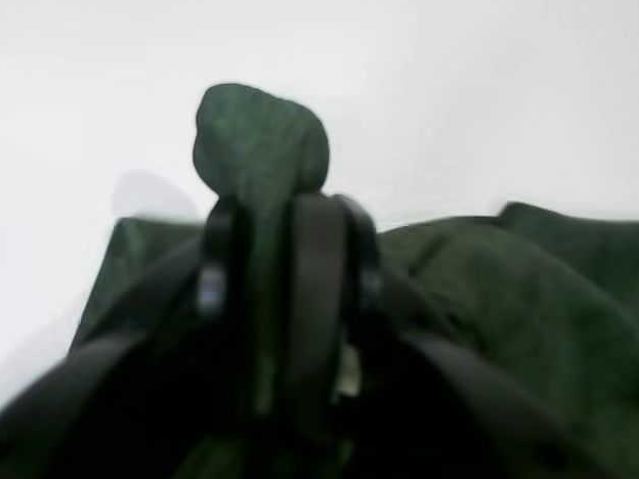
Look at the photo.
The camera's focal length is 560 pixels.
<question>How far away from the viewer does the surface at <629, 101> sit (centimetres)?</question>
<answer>19.1cm</answer>
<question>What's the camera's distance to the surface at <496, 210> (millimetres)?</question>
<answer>173mm</answer>
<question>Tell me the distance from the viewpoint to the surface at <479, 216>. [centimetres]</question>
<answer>17.1cm</answer>
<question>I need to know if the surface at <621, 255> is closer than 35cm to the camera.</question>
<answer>yep</answer>
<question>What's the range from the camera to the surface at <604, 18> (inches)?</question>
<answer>7.6in</answer>
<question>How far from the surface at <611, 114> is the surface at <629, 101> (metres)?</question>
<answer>0.008m</answer>
